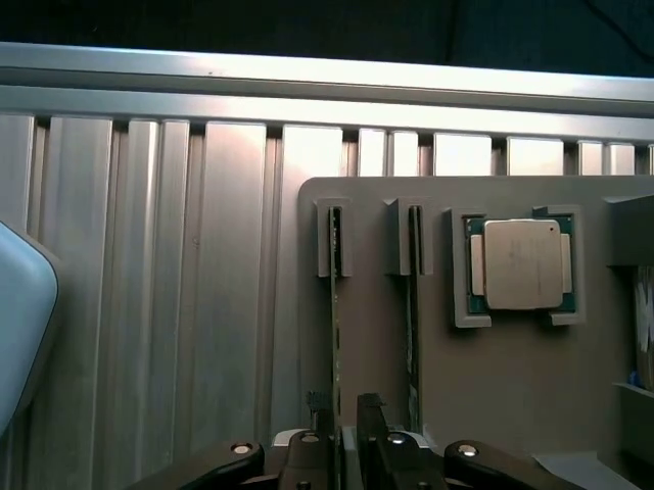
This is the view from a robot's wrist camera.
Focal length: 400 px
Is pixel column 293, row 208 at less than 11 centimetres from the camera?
No.
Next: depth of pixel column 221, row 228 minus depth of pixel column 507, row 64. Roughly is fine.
-89 centimetres.
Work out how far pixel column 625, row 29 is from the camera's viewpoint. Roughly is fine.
114 centimetres.
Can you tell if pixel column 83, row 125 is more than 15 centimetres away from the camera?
Yes.
